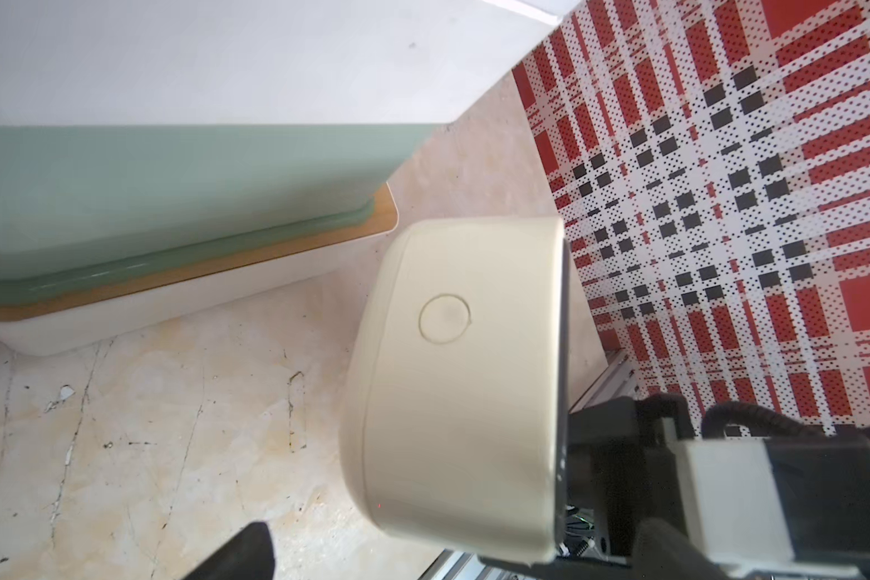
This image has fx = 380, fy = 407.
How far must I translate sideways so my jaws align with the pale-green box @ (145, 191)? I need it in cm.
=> Left: 9.8 cm.
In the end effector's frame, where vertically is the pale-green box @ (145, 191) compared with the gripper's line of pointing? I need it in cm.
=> Up: 7.1 cm.
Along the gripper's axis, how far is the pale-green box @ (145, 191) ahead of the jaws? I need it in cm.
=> Around 6.3 cm.
